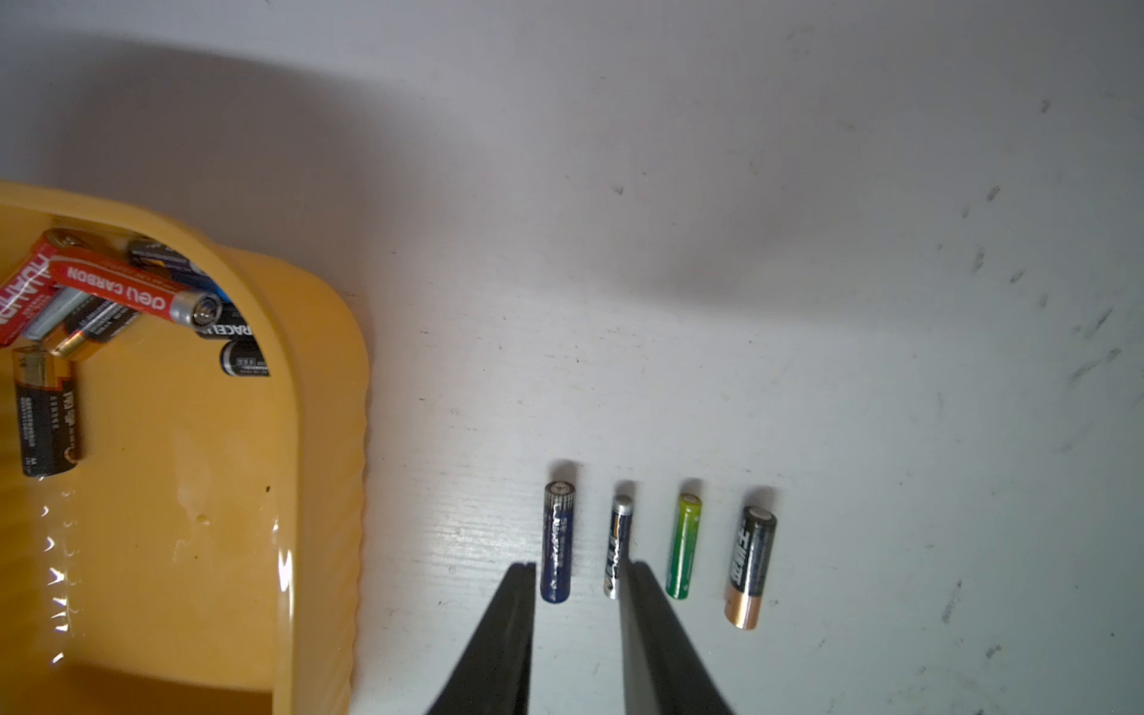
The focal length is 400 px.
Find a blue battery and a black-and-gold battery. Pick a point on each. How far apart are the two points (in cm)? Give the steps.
Blue battery: pixel (557, 493), depth ≈ 16.7 cm
Black-and-gold battery: pixel (757, 527), depth ≈ 16.8 cm
Offset in the image plane ≈ 8.5 cm
Depth offset = 16.8 - 16.7 = 0.1 cm
Straight-line distance = √(offset in the image plane² + depth offset²) = √(8.5² + 0.1²) = 8.5 cm
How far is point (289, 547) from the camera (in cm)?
11.0
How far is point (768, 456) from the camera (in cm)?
17.6
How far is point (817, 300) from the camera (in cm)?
16.6
